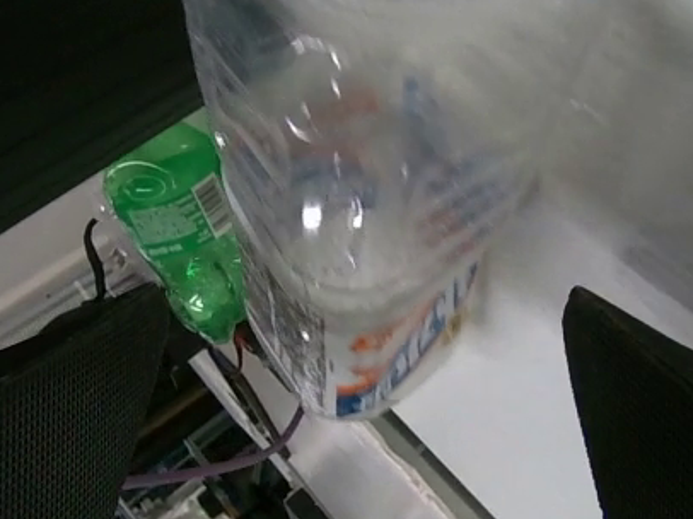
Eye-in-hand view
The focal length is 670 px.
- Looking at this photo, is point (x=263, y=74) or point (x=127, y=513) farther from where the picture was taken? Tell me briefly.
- Farther: point (x=127, y=513)
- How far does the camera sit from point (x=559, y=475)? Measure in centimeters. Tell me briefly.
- 25.4 centimeters or so.
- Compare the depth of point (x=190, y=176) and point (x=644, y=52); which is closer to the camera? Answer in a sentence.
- That would be point (x=644, y=52).
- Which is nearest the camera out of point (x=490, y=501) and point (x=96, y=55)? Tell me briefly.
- Point (x=96, y=55), by the look of it.
